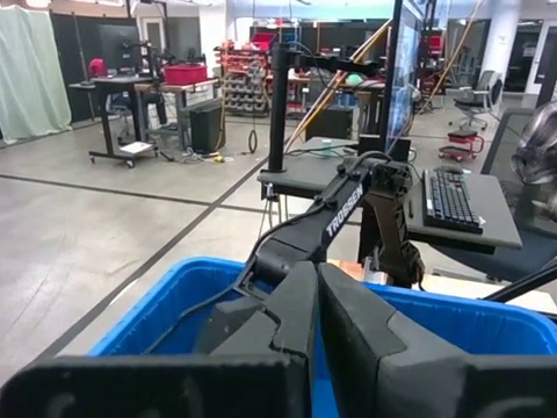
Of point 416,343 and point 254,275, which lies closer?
point 416,343

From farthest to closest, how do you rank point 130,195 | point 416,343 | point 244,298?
point 130,195 → point 244,298 → point 416,343

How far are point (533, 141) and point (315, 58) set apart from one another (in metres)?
1.272

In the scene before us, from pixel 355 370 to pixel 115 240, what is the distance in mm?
2945

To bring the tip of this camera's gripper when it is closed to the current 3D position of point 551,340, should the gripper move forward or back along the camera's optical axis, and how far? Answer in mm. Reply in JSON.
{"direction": "forward", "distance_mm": 349}

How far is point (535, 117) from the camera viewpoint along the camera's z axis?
5.764 ft

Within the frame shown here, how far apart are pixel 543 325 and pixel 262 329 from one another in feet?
1.816

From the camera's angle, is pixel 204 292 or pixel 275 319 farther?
pixel 204 292

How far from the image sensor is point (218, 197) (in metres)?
3.386

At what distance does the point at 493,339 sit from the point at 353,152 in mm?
938

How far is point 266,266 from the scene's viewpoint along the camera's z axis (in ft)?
1.408

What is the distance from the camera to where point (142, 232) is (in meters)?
2.844

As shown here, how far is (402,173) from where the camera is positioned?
1.909ft

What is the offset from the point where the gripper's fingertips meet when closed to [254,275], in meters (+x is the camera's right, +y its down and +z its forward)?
(-0.039, 0.058, 0.329)

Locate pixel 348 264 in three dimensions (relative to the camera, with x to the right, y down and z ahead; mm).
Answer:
(186, 147, 997)

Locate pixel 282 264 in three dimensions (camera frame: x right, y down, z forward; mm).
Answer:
(4, 61, 419)

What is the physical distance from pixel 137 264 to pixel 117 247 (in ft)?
0.966

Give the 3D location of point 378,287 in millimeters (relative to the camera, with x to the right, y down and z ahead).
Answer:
(161, 126, 601)

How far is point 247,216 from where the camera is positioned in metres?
3.055

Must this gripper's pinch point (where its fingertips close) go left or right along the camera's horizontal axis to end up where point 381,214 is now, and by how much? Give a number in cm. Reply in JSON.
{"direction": "right", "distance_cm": 16.2}

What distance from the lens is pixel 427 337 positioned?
2.46 inches

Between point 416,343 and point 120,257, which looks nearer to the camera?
point 416,343

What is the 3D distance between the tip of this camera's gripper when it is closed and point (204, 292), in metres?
0.561

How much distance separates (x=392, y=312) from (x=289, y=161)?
123.5 centimetres

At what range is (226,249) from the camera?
260.7 cm

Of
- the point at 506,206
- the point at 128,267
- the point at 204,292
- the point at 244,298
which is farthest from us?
the point at 128,267

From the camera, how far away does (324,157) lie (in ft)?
4.362
